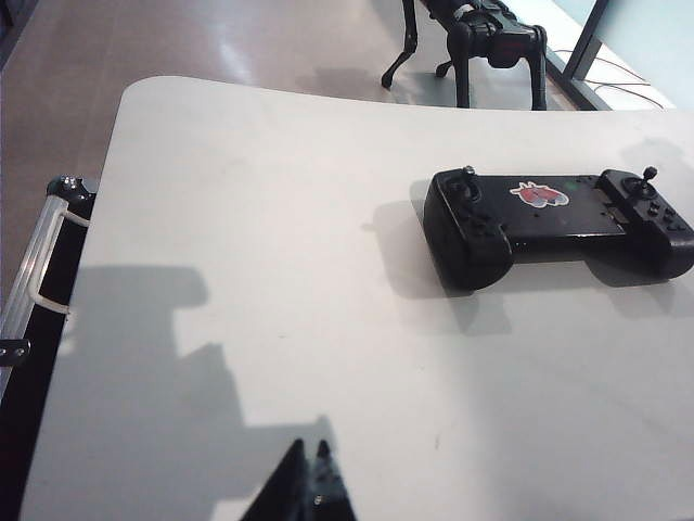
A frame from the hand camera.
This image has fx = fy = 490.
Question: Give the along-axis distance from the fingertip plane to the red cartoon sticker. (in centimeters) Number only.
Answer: 32.9

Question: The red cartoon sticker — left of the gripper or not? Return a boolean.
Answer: false

